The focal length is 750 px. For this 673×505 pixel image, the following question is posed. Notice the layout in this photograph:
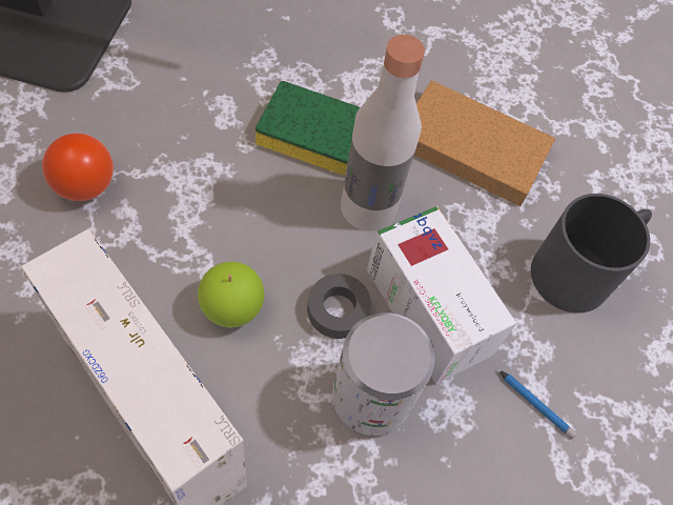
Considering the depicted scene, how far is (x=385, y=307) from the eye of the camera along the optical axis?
0.733 metres

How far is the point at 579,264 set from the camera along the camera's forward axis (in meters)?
0.679

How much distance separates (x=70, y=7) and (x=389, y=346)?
0.577 metres

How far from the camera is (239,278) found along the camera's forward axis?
673 millimetres

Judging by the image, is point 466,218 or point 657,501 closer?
point 657,501

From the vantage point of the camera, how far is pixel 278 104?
2.650 feet

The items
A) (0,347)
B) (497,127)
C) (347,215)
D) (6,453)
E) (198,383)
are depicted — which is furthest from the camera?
(497,127)

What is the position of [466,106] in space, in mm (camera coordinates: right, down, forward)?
(145, -163, 834)

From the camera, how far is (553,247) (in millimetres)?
707

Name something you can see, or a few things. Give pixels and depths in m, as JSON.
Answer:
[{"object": "sponge", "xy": [308, 126], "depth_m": 0.797}, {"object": "bottle", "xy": [384, 140], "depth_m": 0.647}, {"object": "box", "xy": [480, 143], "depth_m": 0.811}, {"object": "mug", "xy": [596, 240], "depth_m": 0.765}]

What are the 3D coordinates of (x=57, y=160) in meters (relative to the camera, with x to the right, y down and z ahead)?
(-0.265, -0.087, 0.709)

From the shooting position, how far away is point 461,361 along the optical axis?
2.191ft

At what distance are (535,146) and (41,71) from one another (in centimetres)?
55.0

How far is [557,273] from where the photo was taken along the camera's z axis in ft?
2.336

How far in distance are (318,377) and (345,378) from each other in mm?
100

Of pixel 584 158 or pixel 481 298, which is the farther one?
pixel 584 158

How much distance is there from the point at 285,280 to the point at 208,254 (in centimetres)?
8.1

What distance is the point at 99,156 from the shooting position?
2.371ft
